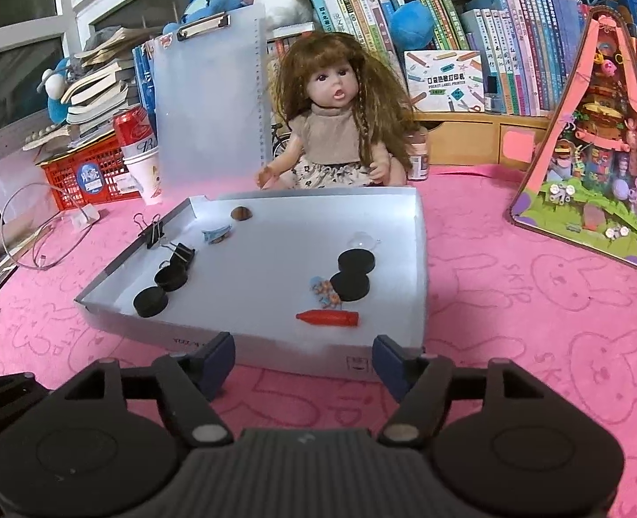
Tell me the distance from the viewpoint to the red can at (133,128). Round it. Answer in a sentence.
From the lens, the red can at (133,128) is about 0.45 m away.

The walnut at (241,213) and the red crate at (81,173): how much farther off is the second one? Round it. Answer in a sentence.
From the viewpoint, the red crate at (81,173) is farther than the walnut at (241,213) by approximately 0.20 m.

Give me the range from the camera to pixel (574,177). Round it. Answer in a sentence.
Measured from the camera, pixel (574,177) is 0.25 m away.

